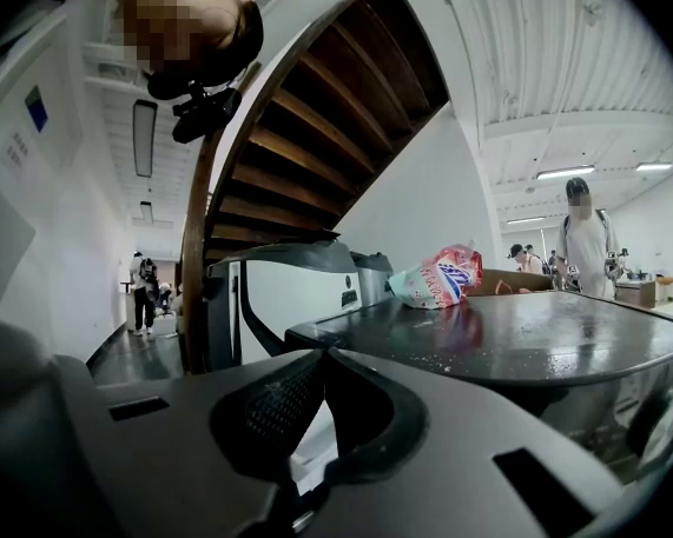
The wooden spiral staircase seen at 297,134 is how far from the camera?
Answer: 1.10 metres.
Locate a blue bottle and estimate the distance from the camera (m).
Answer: Not in frame.
Point to the colourful bag.
Answer: 444,278
The spot at pixel 417,239 closer than 3 metres to the lens? (yes/no)
Answer: Yes.
I'm trying to figure out if the spot at pixel 217,320 or the spot at pixel 184,341 is closer to the camera. Which?
Answer: The spot at pixel 217,320.
